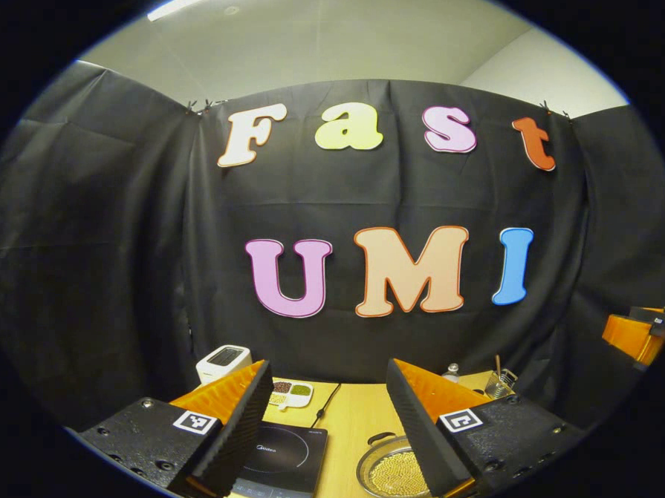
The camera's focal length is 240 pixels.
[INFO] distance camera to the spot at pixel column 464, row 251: 64 cm
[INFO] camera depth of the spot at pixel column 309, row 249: 70 cm
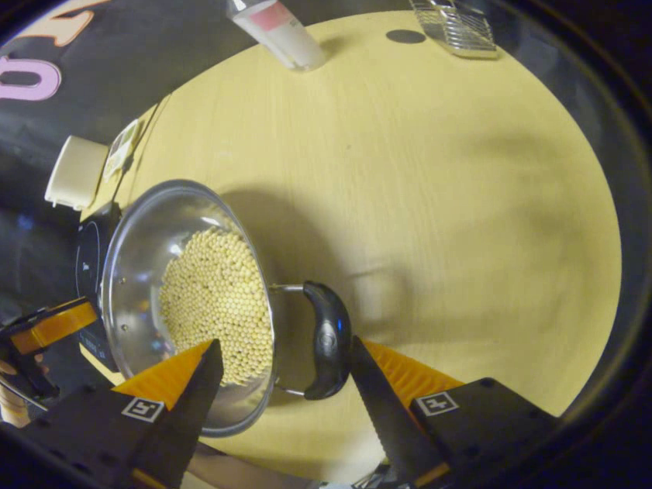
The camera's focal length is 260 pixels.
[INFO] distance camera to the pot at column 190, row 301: 26 cm
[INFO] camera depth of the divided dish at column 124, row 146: 42 cm
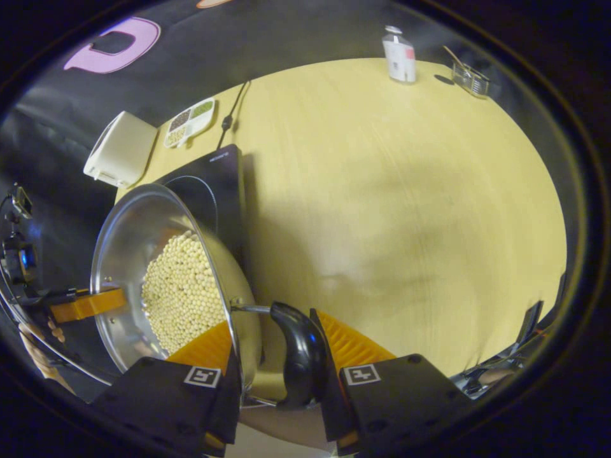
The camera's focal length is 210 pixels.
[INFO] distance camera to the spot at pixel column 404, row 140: 27 cm
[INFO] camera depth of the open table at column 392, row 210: 26 cm
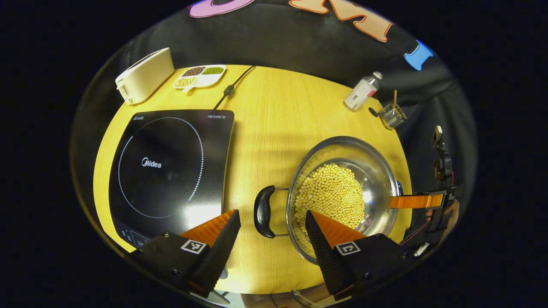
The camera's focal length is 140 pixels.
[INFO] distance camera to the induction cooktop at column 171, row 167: 17 cm
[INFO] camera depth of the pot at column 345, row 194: 25 cm
